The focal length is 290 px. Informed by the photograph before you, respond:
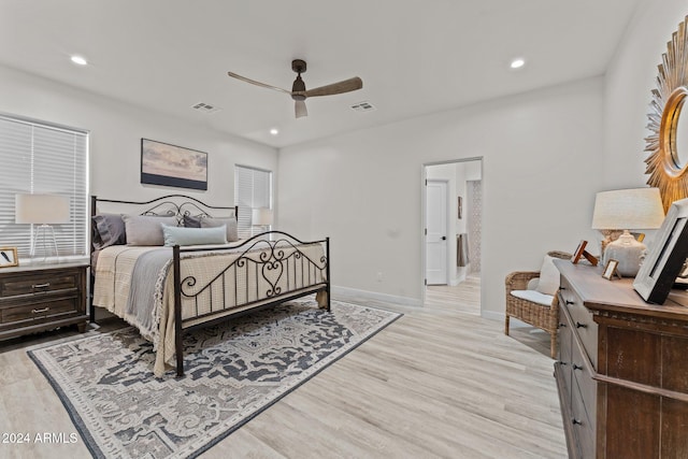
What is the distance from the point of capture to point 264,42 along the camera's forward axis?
8.14ft

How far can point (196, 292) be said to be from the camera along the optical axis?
2354mm

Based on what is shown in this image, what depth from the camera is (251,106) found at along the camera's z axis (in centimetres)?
386

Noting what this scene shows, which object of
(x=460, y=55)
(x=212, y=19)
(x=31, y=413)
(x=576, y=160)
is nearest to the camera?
(x=31, y=413)

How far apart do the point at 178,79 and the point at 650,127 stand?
4.08 metres

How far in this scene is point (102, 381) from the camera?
213 centimetres

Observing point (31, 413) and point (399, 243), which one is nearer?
point (31, 413)

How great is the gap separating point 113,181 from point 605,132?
18.7 ft

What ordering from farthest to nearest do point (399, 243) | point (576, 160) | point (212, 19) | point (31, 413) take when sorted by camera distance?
1. point (399, 243)
2. point (576, 160)
3. point (212, 19)
4. point (31, 413)

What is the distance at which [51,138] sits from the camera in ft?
10.6

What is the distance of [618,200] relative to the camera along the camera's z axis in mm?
1563

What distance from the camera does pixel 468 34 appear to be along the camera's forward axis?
7.82 feet

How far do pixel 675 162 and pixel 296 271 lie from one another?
313 cm

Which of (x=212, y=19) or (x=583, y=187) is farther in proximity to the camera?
(x=583, y=187)

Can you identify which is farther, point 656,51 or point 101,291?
point 101,291

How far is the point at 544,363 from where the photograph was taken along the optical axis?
2459 mm

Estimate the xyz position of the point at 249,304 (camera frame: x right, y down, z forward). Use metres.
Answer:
(-0.92, 0.74, 2.82)

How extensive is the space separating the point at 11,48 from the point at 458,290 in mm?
6381

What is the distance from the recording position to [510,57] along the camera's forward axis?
270cm

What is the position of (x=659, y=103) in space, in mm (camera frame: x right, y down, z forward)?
(1827, -728, 1662)

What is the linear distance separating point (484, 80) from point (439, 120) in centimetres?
95

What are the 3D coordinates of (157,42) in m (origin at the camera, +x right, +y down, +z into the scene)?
(-1.62, -1.63, 2.50)

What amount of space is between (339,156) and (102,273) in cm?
364
